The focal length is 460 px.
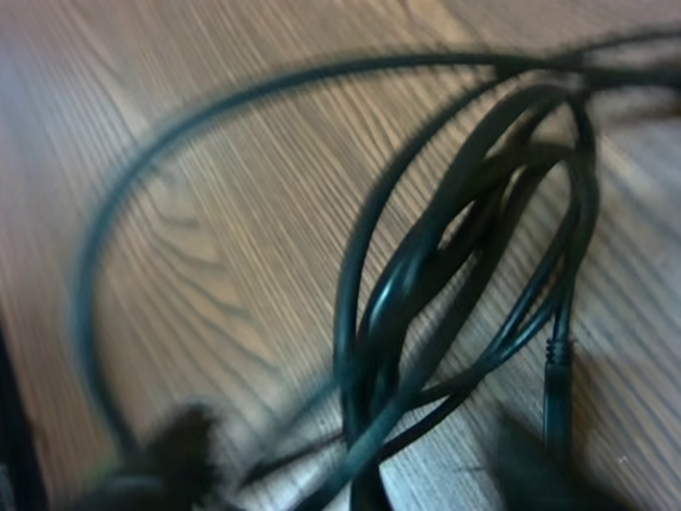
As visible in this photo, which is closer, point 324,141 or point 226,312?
point 324,141

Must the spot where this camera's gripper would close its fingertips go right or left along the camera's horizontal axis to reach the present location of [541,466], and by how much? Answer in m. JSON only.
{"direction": "right", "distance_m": 0.025}

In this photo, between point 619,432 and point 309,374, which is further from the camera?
point 309,374

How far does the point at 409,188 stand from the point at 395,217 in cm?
1.4

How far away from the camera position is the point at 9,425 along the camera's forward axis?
31.5 cm

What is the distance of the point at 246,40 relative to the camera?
0.823ft

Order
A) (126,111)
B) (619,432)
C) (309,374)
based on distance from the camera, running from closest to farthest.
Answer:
(619,432)
(309,374)
(126,111)

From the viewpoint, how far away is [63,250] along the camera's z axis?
321mm

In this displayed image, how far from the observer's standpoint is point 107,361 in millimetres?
286

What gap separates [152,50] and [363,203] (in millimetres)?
189

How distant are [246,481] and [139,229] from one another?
0.157m

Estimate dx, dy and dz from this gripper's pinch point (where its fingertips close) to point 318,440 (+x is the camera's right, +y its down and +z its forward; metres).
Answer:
(-0.013, 0.048, 0.110)

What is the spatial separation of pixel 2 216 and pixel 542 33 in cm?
39.9

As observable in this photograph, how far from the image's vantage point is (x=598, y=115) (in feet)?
0.522

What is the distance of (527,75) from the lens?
172mm

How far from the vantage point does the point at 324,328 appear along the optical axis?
0.209 meters

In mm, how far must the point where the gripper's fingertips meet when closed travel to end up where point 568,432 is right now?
96

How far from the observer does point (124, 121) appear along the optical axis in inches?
11.82

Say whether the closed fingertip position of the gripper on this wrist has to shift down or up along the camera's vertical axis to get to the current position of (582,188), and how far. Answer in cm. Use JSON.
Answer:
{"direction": "up", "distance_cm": 5.8}

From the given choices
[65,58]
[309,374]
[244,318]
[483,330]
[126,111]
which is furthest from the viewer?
[65,58]

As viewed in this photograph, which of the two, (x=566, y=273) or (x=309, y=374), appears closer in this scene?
(x=566, y=273)

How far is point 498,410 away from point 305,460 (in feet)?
0.299

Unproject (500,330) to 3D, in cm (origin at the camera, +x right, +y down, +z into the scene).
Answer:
(5.9, 2.8, 16.8)

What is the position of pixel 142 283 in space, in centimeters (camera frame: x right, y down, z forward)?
(-11.6, 1.6, 27.6)

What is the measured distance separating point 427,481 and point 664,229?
0.411ft

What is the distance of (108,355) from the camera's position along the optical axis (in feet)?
0.937

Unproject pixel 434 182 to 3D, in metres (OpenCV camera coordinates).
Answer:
(0.039, -0.030, 0.188)
